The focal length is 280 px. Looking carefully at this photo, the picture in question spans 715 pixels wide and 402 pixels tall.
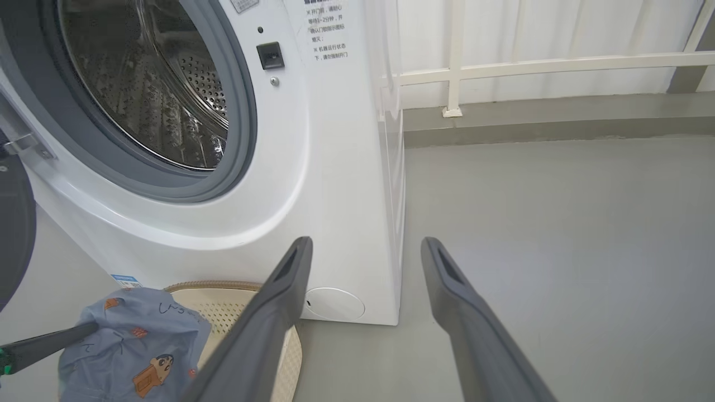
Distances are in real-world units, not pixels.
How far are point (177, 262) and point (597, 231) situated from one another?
82.5cm

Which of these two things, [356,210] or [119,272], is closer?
[356,210]

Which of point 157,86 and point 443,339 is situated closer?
point 443,339

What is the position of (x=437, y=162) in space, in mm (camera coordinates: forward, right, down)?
(893, 260, -121)

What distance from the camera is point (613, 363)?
0.384 meters

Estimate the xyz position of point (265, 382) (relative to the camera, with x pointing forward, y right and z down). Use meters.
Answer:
(0.059, -0.020, 0.040)

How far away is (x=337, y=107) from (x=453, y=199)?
1.860 ft

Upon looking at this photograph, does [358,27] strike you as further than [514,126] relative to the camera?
No

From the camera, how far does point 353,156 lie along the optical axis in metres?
0.271

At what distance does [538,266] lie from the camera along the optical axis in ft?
1.752

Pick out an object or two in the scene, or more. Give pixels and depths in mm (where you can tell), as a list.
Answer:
- steel drum [150, 84]: 551 mm
- white railing [530, 63]: 848 mm
- washing machine door [13, 229]

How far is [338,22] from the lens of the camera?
0.204 meters

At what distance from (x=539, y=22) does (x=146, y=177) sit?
1.079 metres

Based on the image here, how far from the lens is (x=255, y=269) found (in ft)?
1.387

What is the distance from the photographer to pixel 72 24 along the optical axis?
0.343 m

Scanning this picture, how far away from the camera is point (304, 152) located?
28.6 centimetres

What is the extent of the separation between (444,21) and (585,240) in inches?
28.33

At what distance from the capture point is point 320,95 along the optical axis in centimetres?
24.0
